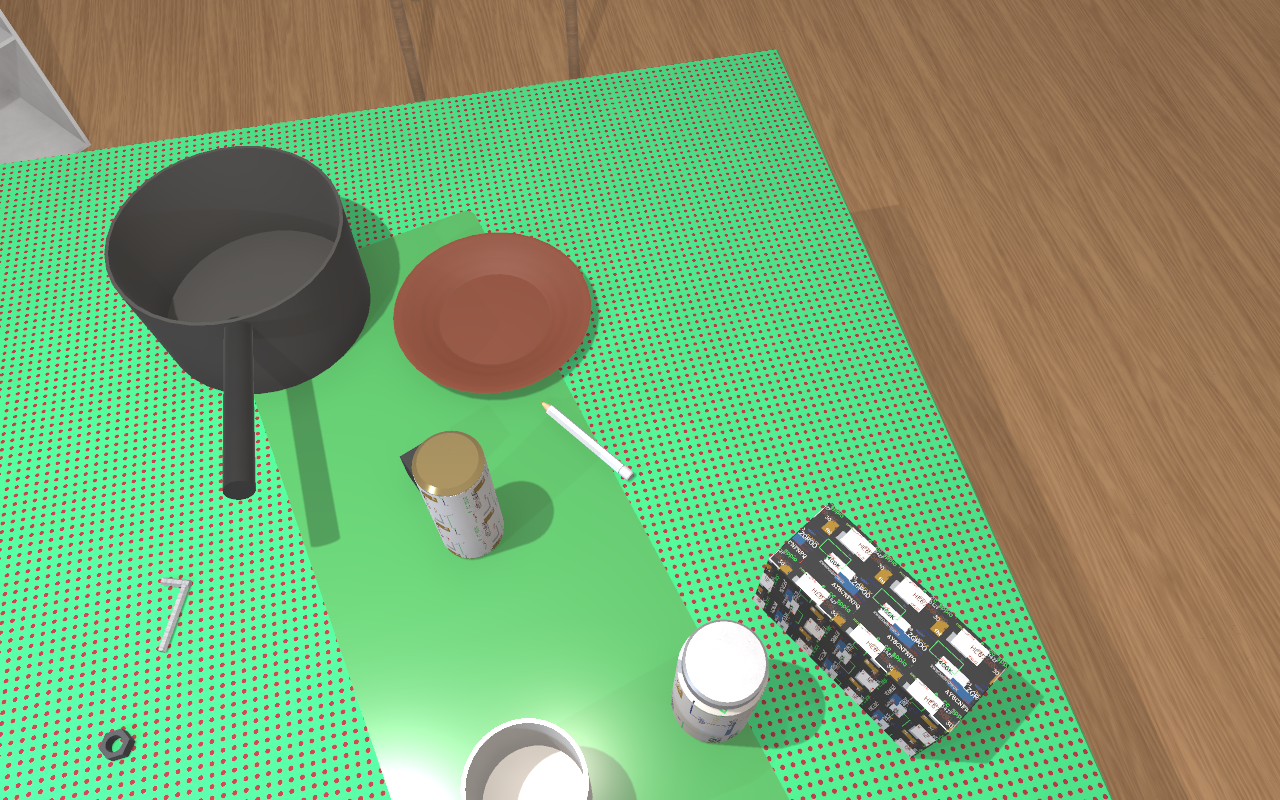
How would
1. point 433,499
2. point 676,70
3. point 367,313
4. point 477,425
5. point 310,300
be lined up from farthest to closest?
1. point 676,70
2. point 367,313
3. point 477,425
4. point 310,300
5. point 433,499

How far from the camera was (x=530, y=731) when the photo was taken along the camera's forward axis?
2.155 ft

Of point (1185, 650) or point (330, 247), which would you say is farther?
point (1185, 650)

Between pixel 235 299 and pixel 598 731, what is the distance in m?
0.538

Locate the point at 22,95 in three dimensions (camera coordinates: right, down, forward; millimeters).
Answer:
(-1468, -724, 2224)

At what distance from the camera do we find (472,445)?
68.5cm

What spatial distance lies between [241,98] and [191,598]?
1.854 m

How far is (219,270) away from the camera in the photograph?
924 mm

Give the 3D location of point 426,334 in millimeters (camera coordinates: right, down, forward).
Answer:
(-201, -62, 882)

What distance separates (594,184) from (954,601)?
0.547 metres

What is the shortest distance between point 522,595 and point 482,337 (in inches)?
10.10

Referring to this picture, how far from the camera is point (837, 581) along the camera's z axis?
0.675m

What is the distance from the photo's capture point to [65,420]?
0.842m

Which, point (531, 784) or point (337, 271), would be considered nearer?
point (531, 784)

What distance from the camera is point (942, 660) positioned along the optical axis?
64.7cm

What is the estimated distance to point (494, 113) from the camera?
1.044 m

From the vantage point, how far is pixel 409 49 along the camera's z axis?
2.137 meters
